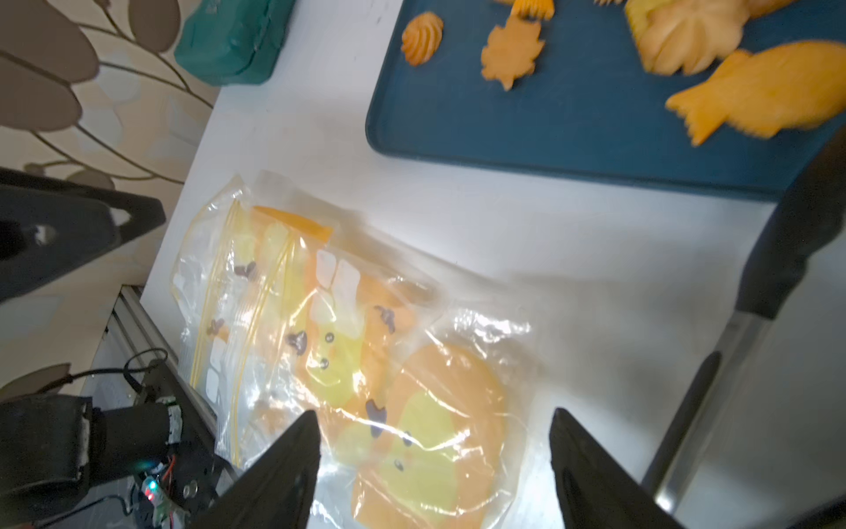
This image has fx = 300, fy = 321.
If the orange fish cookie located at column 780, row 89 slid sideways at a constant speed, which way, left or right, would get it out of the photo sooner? right
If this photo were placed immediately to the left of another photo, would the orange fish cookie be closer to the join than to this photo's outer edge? yes
